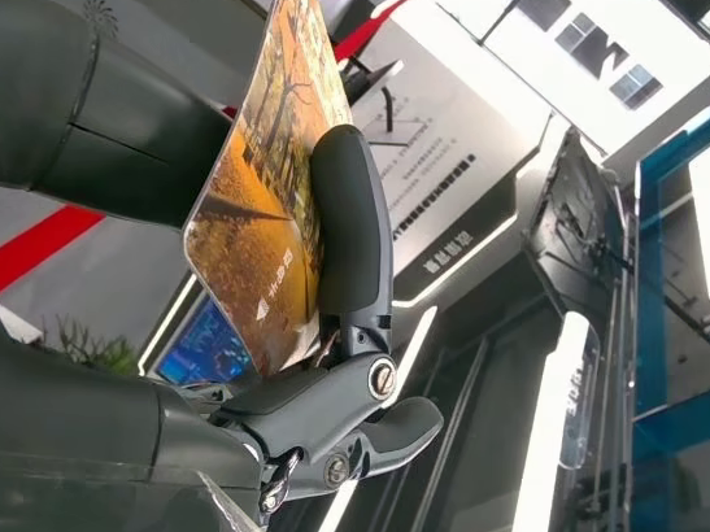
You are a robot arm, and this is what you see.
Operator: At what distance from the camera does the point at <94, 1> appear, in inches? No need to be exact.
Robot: 43 inches.
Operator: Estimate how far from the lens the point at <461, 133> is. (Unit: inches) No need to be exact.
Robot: 222 inches.
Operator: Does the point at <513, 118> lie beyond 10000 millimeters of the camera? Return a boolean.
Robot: False
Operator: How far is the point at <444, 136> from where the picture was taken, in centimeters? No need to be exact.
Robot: 569 centimeters.
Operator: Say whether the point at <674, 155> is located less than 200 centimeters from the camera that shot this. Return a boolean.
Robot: False
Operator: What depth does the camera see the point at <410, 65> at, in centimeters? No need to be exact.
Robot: 544 centimeters.
